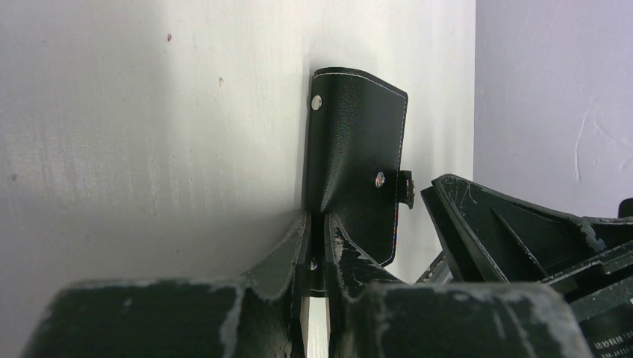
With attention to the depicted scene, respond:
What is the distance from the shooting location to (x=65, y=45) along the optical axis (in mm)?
76

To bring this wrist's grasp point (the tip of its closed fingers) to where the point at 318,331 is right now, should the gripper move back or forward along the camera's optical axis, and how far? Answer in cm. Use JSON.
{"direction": "forward", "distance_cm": 2.1}

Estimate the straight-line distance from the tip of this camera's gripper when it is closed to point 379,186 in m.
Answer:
0.047

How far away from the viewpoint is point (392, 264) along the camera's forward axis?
24.8cm

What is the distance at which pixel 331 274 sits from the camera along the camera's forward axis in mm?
81

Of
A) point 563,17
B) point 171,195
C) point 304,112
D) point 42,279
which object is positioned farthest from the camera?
point 563,17

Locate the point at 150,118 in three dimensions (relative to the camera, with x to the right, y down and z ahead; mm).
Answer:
(-50, -18, 93)

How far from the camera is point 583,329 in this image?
0.579 ft

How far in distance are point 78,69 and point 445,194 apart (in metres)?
0.189

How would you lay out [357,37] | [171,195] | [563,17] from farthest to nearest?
[563,17] > [357,37] > [171,195]

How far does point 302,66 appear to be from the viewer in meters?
0.148

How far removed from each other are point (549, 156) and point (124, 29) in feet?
1.888

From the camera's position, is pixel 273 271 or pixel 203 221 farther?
pixel 203 221

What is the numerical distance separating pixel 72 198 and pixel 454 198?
0.626 feet

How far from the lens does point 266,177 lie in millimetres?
133

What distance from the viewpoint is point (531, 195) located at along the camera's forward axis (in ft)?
1.698

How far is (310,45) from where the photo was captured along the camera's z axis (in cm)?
15.2

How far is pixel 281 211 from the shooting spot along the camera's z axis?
14.1cm

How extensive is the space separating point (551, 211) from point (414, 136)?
0.116 m

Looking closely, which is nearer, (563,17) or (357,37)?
(357,37)

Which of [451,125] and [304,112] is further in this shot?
[451,125]

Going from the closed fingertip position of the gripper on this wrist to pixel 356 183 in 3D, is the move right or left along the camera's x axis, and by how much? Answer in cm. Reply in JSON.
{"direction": "right", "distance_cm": 1.9}

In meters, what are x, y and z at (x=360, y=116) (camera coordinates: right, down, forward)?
(0.019, -0.031, 0.158)

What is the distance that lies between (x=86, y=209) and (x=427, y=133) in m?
0.276

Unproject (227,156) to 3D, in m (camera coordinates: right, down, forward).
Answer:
(-0.034, -0.008, 0.116)

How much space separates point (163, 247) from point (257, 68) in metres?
0.074

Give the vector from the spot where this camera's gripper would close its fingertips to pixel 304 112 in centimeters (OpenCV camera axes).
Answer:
(-0.6, -5.0, 0.1)
